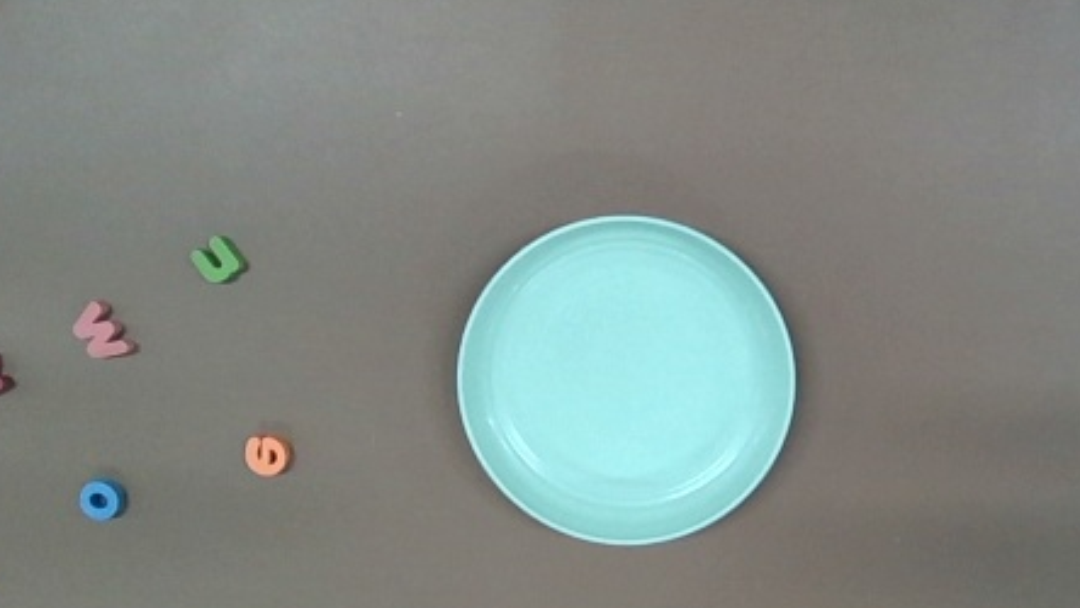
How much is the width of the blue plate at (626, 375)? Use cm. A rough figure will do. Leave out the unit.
20
